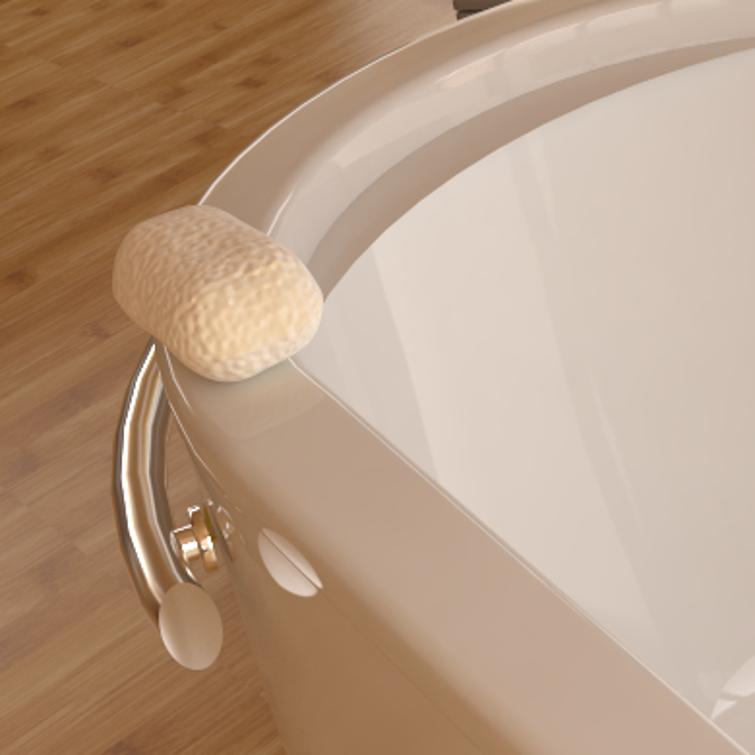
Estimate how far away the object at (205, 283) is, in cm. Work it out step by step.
Edge pixels: (138, 224), (293, 355)
Physical span ≈ 13.3 cm
Span in pixels = √((293 − 138)² + (355 − 224)²) = 203 px
Focal length ≈ 1720 px
Distance = focal length × physical span / span in pixels = 1720 × 13.3 / 203 = 112.7 cm
